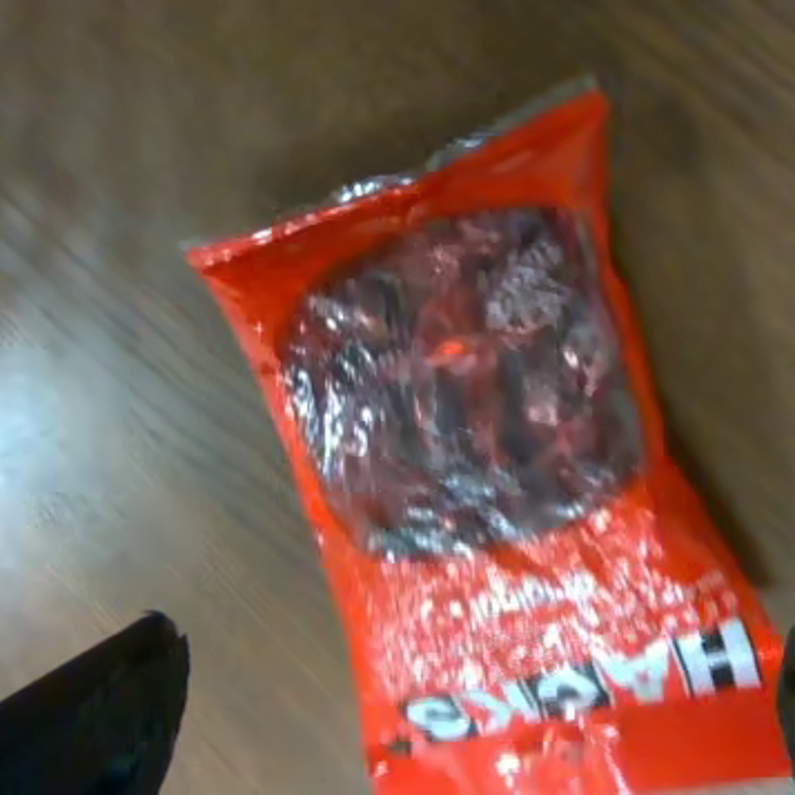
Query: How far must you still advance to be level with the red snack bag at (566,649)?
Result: It's 2.4 inches.
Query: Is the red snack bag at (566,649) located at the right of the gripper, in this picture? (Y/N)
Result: Y
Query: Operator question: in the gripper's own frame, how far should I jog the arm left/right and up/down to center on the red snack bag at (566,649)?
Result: Move the gripper 0.8 inches to the right and 2.2 inches down.
